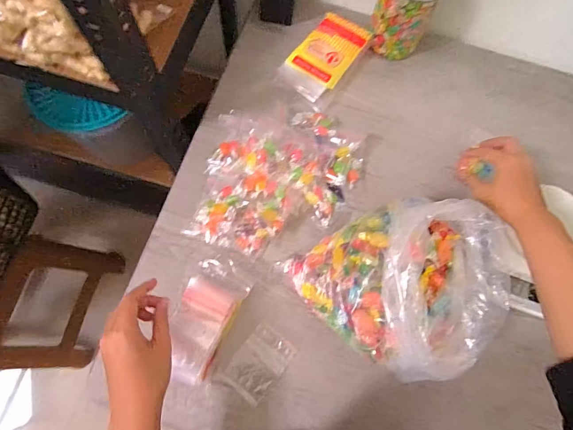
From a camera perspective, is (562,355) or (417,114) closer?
(562,355)

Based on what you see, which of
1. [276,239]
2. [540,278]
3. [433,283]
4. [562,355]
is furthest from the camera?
[276,239]

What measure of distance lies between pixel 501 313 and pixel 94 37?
1.616ft

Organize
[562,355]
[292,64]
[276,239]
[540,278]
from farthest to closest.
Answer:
[292,64] > [276,239] > [540,278] > [562,355]

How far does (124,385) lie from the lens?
314mm

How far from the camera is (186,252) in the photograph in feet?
1.510

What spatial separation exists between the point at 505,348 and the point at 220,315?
0.375 metres

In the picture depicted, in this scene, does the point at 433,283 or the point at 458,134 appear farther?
the point at 458,134

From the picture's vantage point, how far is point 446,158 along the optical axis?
1.809ft

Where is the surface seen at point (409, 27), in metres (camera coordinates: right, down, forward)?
(0.184, -0.280, 0.513)

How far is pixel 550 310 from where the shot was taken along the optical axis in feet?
1.085

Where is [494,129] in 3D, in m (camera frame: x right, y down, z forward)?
(0.345, -0.141, 0.568)

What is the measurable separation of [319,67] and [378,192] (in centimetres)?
21.8

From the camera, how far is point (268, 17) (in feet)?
1.933

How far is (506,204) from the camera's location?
0.386 metres

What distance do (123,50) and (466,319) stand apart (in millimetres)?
452

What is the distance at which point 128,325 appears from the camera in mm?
327

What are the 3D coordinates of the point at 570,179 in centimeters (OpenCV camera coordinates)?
(44.4, -5.5, 53.7)

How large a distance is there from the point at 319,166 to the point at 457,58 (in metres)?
0.325

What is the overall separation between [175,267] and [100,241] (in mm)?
1198

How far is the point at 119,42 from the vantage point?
340mm

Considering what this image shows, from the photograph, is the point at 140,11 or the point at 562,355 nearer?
the point at 562,355

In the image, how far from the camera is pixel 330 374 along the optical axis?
42.6 cm
